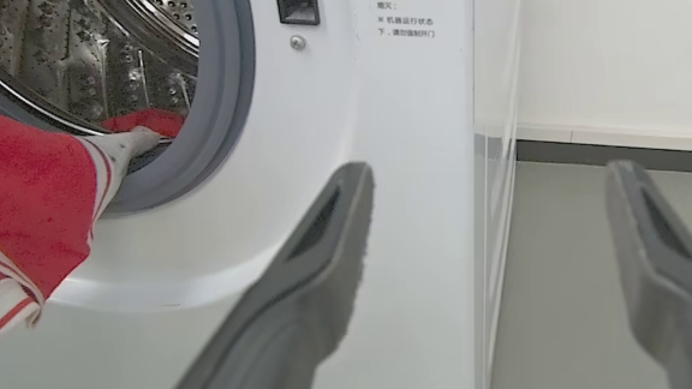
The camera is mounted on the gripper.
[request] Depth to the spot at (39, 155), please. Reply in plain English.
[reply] Somewhere near 14.7 inches.
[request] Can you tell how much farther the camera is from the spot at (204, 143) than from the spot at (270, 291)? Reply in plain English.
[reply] 12.5 inches, approximately.
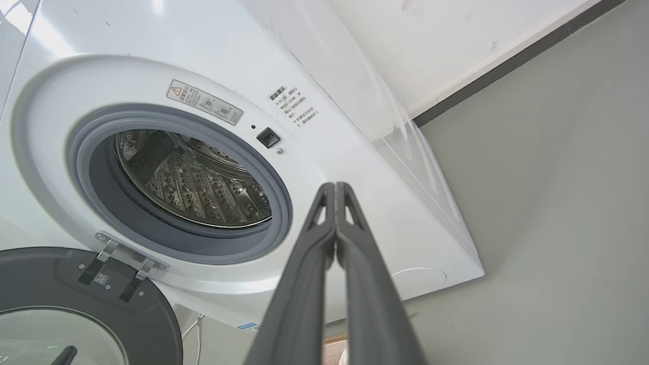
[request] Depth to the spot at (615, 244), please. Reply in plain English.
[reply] Somewhere near 15.6 inches.
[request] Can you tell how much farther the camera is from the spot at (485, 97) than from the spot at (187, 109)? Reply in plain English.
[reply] 19.2 inches, approximately.
